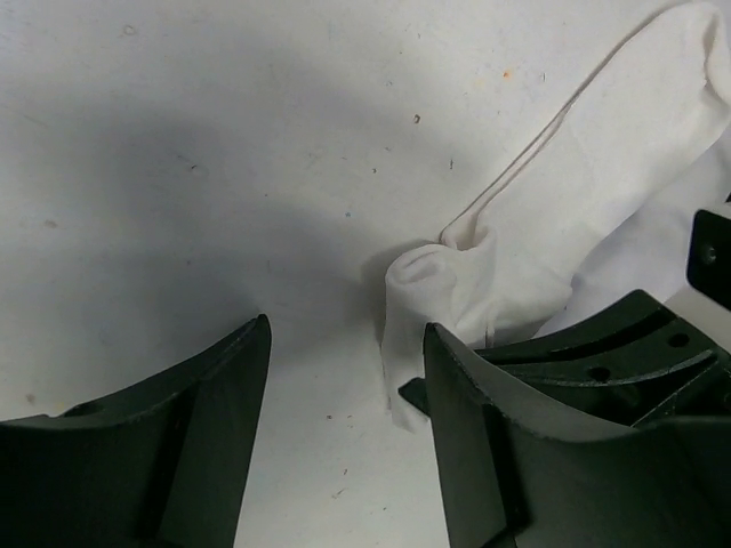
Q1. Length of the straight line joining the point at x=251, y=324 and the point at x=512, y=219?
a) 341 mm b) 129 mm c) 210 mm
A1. b

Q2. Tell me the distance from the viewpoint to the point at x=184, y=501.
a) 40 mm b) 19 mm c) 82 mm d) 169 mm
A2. c

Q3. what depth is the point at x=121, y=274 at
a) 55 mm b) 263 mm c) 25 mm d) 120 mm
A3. d

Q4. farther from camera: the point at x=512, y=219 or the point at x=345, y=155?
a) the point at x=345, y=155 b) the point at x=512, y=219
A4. b

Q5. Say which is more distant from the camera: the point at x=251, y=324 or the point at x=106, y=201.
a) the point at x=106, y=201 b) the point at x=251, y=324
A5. b

